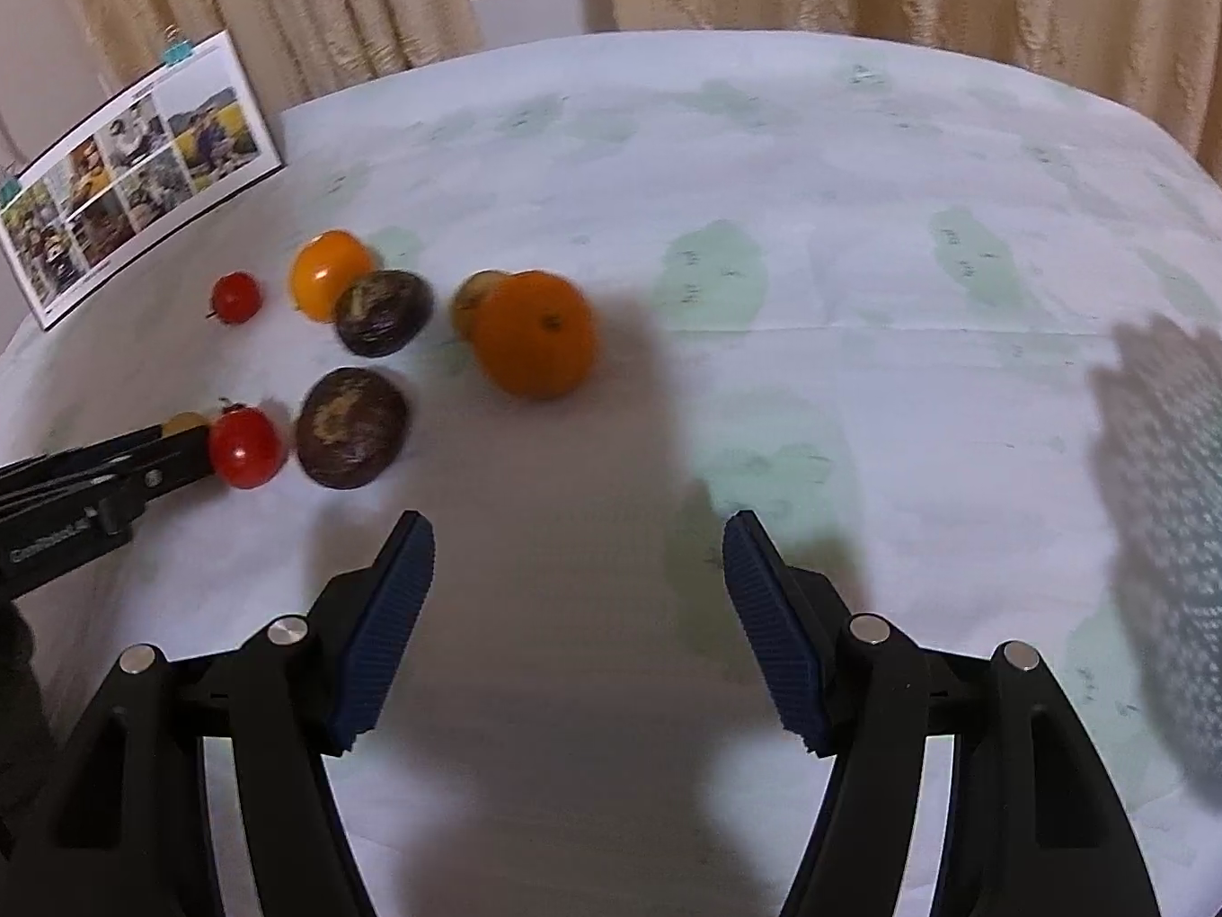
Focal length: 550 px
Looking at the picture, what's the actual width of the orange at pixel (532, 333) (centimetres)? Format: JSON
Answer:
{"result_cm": 3.8}
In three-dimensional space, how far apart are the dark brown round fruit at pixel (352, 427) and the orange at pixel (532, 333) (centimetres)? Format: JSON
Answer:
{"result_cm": 6.3}
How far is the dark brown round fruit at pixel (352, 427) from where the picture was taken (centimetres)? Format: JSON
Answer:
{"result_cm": 16.1}
